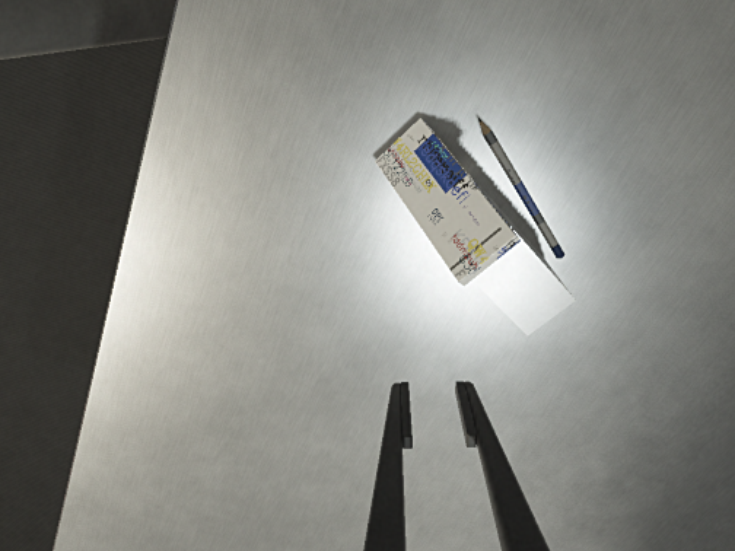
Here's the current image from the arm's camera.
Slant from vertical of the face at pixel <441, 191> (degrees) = 37
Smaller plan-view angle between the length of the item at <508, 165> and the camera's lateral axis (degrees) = 54
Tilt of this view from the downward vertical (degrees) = 27
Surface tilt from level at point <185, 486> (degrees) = 0
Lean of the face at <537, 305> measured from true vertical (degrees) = 90
